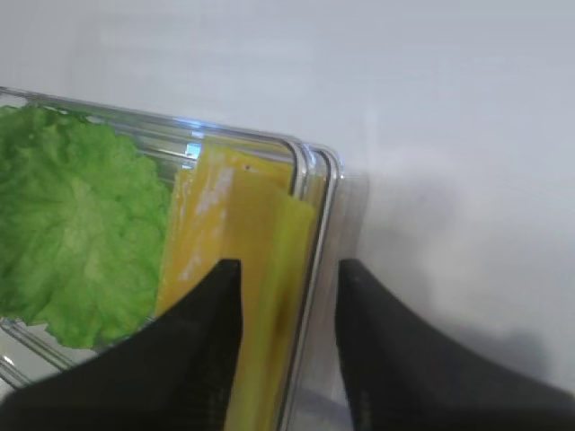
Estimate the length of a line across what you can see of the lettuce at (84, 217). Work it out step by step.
Actual size ≈ 12.1 cm
Edges: (84, 118), (84, 347)
Size in the image = 347 - 118 = 229 px
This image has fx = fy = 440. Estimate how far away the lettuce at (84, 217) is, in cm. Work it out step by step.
Depth = focal length * actual size / size in the image = 440 * 12.1 / 229 = 23.2 cm
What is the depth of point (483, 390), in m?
0.057
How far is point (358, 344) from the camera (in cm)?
9.3
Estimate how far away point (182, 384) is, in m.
0.061
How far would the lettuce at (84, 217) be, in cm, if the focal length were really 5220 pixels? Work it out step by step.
Depth = focal length * actual size / size in the image = 5220 * 12.1 / 229 = 275.8 cm
